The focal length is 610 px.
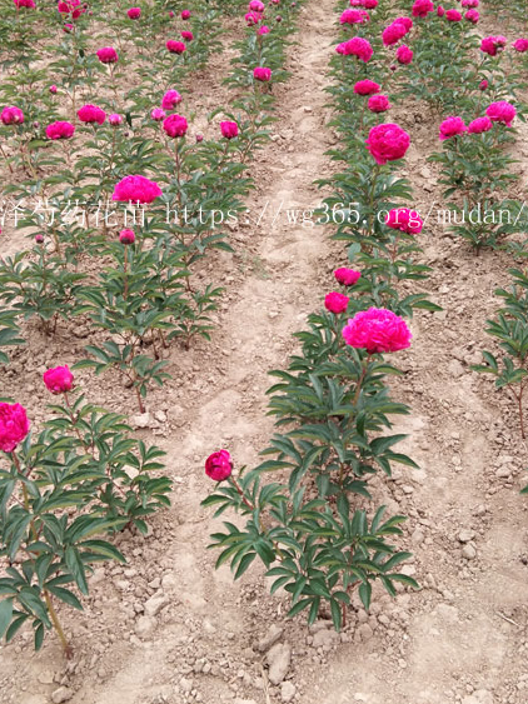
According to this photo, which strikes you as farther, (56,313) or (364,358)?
(56,313)

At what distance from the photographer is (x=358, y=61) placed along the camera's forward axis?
686cm

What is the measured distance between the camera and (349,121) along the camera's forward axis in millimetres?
5831

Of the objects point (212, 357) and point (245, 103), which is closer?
point (212, 357)

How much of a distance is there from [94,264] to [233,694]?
136 inches

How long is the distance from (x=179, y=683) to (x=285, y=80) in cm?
679

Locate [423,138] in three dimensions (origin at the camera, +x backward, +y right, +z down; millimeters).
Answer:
(-6420, 1707, -2281)

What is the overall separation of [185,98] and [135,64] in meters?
1.44

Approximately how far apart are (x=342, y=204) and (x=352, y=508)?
261 centimetres

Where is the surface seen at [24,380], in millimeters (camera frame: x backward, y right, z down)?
(-3971, -1529, 187)

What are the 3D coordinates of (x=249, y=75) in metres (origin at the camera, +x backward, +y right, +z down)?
(-7.13, -0.16, -3.21)

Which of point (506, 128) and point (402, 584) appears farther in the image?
point (506, 128)

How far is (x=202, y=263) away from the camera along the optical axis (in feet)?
16.2

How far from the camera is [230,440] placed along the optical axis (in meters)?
3.55

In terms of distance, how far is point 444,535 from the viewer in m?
2.97

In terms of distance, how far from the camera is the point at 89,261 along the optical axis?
194 inches

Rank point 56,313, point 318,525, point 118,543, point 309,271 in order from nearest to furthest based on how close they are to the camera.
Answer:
point 318,525
point 118,543
point 56,313
point 309,271

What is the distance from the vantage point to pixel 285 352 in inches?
163

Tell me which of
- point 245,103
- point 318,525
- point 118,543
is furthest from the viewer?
point 245,103

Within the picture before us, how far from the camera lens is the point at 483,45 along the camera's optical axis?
530 centimetres

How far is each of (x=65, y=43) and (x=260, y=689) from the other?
24.2 feet

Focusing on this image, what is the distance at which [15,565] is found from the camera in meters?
2.82

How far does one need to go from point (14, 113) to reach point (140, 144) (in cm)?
95
